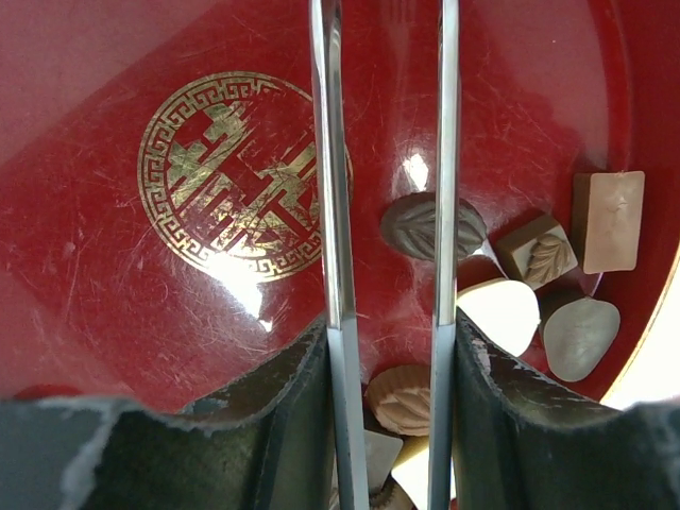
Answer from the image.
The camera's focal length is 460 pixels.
Along where the gripper points, the separation between its tips and the chocolate @ <606, 220> is 3.2 centimetres.
Distance from the claw tips to the red plate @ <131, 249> is estimated at 9.1 centimetres.
Centering the tool tip on the chocolate @ <606, 220> calls for a sideways translation of 7.5 centimetres to the right.
